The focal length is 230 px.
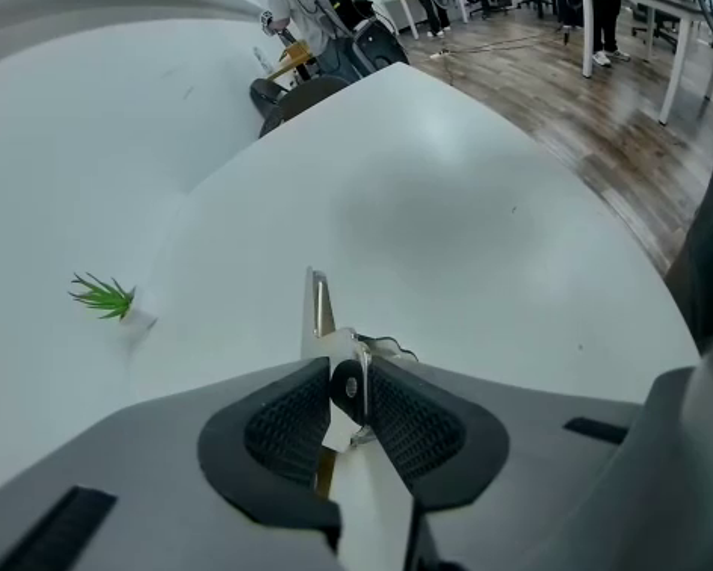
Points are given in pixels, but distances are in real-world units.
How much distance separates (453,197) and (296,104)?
119.0 cm

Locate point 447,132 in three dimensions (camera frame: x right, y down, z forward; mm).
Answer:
(103, -164, 206)

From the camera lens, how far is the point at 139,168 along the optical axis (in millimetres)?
362

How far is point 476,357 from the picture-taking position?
5.16 inches

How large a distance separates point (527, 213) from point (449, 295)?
8.8cm

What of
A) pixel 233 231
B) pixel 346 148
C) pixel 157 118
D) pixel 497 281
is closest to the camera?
pixel 497 281

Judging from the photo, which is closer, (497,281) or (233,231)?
(497,281)

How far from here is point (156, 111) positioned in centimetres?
40.4

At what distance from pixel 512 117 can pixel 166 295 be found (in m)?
1.808

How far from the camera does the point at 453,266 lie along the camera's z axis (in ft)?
0.515

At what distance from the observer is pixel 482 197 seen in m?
0.165

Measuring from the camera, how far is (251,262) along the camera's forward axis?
255 mm

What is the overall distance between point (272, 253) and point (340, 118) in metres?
0.255

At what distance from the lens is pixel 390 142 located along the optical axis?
236 millimetres

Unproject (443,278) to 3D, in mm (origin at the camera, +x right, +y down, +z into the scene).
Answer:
(61, -4, 157)

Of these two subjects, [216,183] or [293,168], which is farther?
[216,183]

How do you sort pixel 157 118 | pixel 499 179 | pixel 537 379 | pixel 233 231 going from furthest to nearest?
pixel 157 118, pixel 233 231, pixel 499 179, pixel 537 379

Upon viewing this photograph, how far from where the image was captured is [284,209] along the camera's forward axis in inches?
10.60

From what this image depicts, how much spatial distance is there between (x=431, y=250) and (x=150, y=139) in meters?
0.723

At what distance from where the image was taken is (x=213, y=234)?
1.068 ft

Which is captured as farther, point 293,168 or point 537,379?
point 293,168

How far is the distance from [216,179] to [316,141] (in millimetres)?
299

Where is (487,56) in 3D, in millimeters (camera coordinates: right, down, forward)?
(1304, -2116, 1355)
